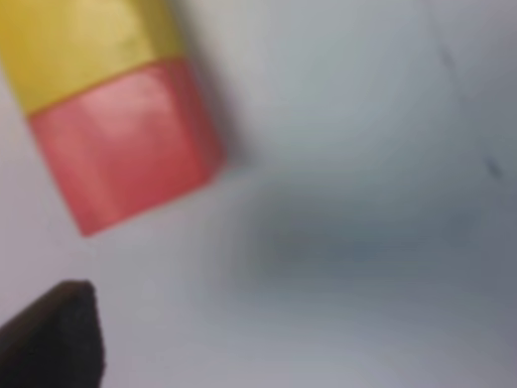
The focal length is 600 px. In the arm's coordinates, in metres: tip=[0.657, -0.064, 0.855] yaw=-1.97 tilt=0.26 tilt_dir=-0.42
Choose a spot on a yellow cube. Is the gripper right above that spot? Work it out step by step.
Yellow cube: pixel (75, 13)
Spot straight below the gripper: (292, 214)
Offset right in the picture: about -0.058 m
Offset up in the picture: about 0.059 m
Picture right, in the arm's axes = (cos(yaw), sin(yaw)) = (cos(-1.97), sin(-1.97)) = (-0.389, -0.921)
Picture up, in the arm's axes = (-sin(yaw), cos(yaw)) = (0.921, -0.389)
Move = offset right * picture right + offset up * picture up = -0.058 * (-0.389, -0.921) + 0.059 * (0.921, -0.389) = (0.077, 0.030) m
Target = tip + move = (0.657, -0.064) + (0.077, 0.030) = (0.734, -0.034) m
Distance to move = sqrt(0.077^2 + 0.030^2) = 0.083 m
Lined up (within 0.02 m)? 0.083 >= 0.02, so no
